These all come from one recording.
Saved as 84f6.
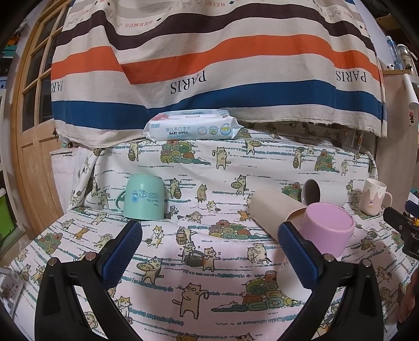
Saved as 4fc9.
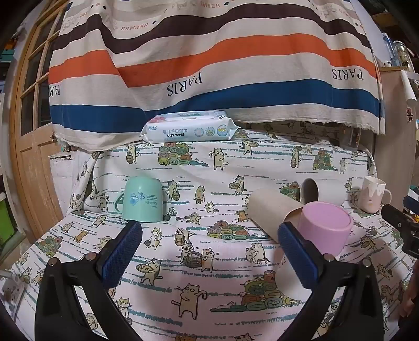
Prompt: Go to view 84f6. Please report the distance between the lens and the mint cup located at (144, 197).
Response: about 28.7 centimeters

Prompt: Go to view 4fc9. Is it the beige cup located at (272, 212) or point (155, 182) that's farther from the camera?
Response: point (155, 182)

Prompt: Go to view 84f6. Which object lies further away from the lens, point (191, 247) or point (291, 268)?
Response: point (191, 247)

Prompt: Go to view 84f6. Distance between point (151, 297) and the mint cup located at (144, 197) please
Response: about 18.5 centimeters

